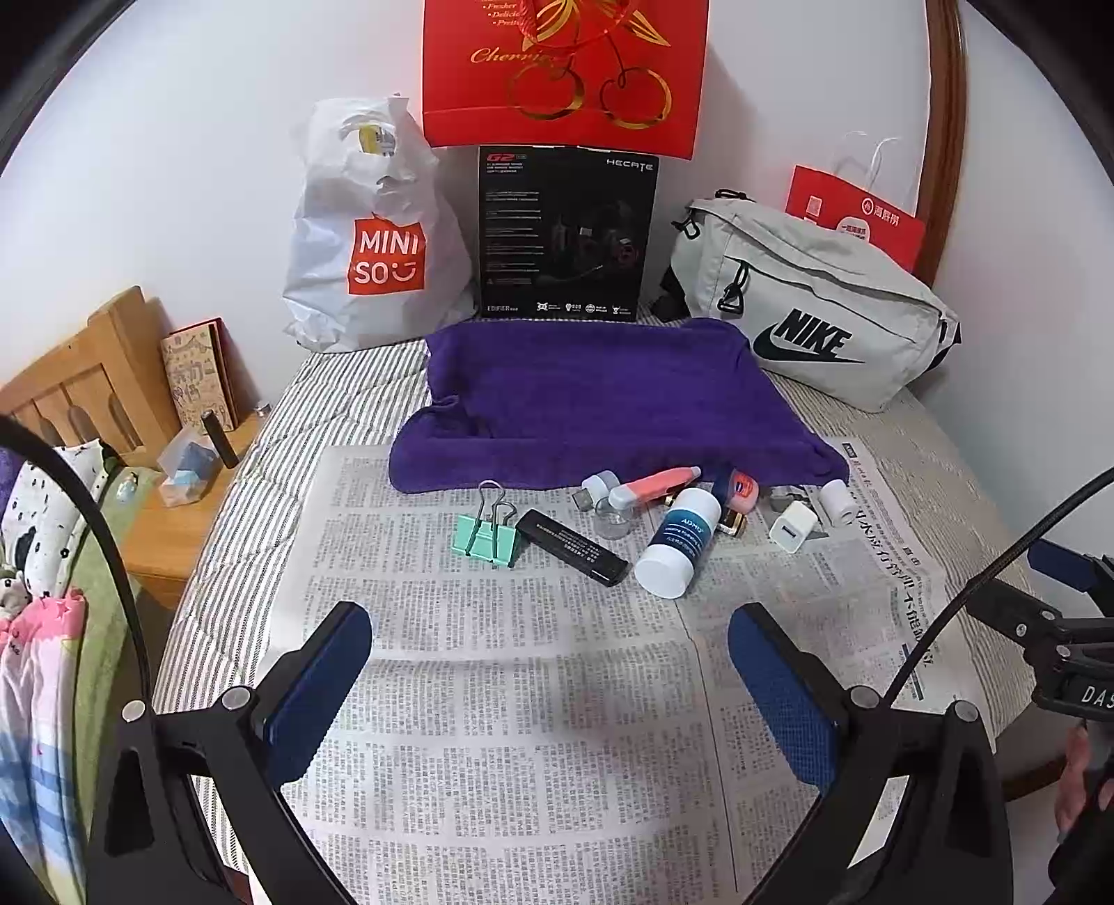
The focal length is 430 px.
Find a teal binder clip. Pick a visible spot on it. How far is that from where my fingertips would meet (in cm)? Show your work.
Where the fingertips would meet: pixel (550, 594), depth ≈ 13.1 cm
Teal binder clip: pixel (477, 539), depth ≈ 28.1 cm
Forward = object depth - fingertip depth = 28.1 - 13.1 = 15.0 cm
Right of the fingertips ≈ -4.9 cm
Down from the fingertips ≈ 0.3 cm
Straight-line distance = √(forward² + right² + down²) = √(15.0² + (-4.9)² + 0.3²) = 15.8 cm
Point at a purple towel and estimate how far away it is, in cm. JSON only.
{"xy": [535, 404], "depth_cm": 39.5}
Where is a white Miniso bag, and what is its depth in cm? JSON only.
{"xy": [381, 265], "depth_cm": 38.5}
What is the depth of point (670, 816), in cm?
16.6
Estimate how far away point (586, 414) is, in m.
0.387
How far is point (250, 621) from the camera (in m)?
0.230
